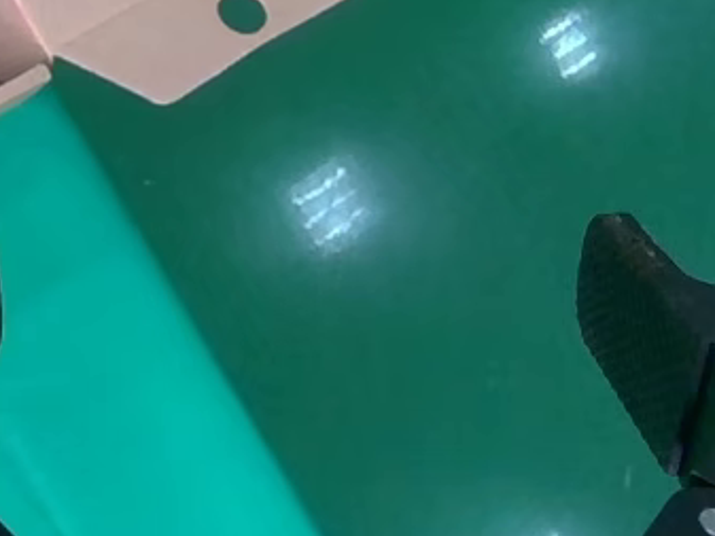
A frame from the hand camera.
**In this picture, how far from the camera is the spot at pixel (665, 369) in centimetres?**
13.2 centimeters.

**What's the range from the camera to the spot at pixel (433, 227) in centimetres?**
55.3 centimeters.

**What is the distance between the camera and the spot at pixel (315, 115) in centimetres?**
51.3 centimeters.

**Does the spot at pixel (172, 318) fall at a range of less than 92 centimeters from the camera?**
Yep.

